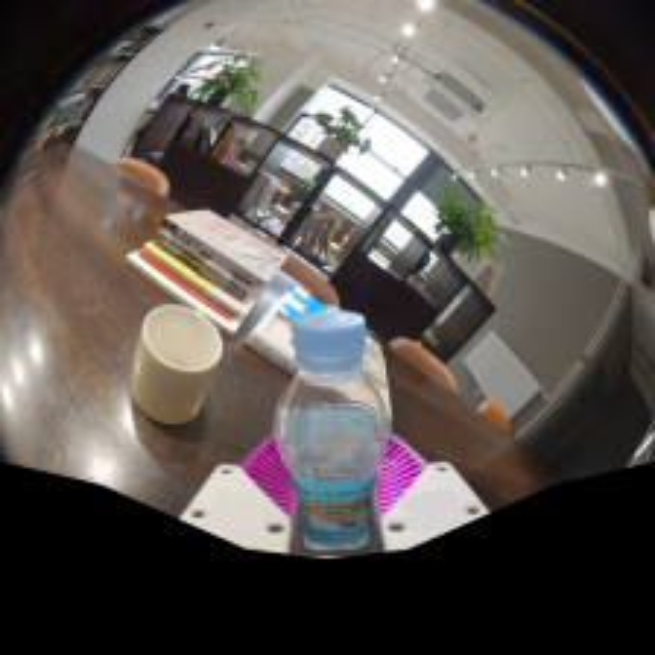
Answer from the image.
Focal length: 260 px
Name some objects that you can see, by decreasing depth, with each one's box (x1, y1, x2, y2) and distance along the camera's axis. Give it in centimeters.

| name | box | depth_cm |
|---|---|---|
| white radiator | [465, 330, 541, 421] | 295.2 |
| green potted plant | [433, 187, 500, 260] | 147.4 |
| green potted plant | [313, 108, 371, 161] | 133.9 |
| orange chair | [477, 401, 512, 433] | 103.3 |
| orange chair | [389, 336, 459, 392] | 88.6 |
| orange chair | [281, 251, 339, 307] | 77.0 |
| orange chair | [114, 158, 170, 196] | 59.7 |
| book | [161, 211, 287, 295] | 41.5 |
| book | [243, 287, 392, 418] | 39.1 |
| book | [126, 251, 243, 336] | 33.2 |
| cream ceramic mug | [132, 304, 222, 424] | 23.9 |

